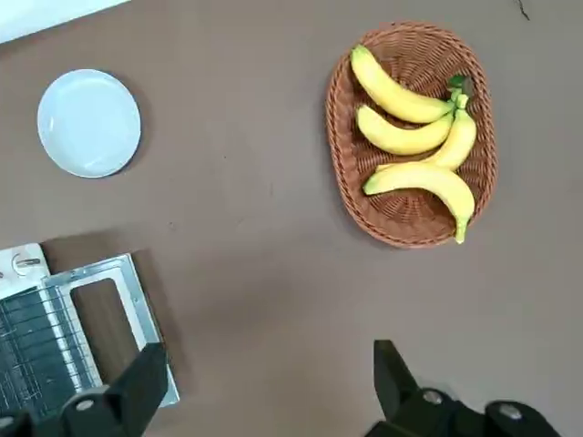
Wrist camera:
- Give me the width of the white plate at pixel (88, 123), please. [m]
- 0.183 metres or so.
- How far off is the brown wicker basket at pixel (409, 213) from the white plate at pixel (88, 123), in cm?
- Around 58.3 centimetres.
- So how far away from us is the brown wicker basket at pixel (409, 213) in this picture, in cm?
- That's 59.7 centimetres.
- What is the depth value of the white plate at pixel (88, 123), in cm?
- That's 62.2 centimetres.
